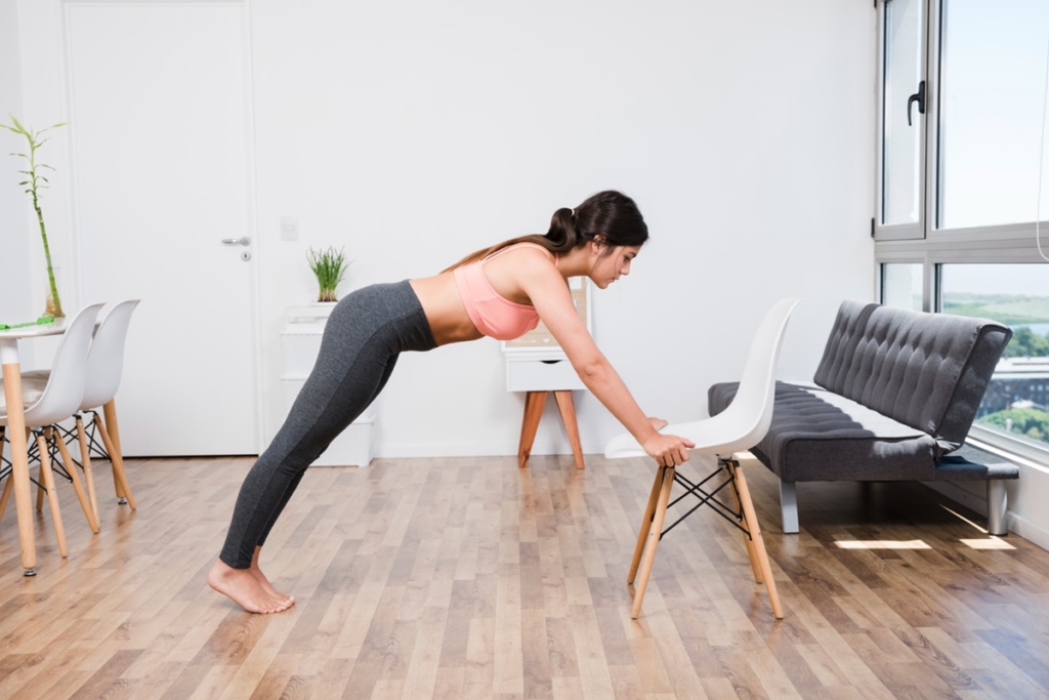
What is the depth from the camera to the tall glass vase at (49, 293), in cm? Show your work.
Edges: (54, 267), (60, 316)
Real size parallel to the image plane ≈ 18.7 cm
Size in the image = √((60 - 54)² + (316 - 267)²) = 49 px
Focal length ≈ 1030 px
Depth = focal length × real size / size in the image = 1030 × 18.7 / 49 = 393.1 cm
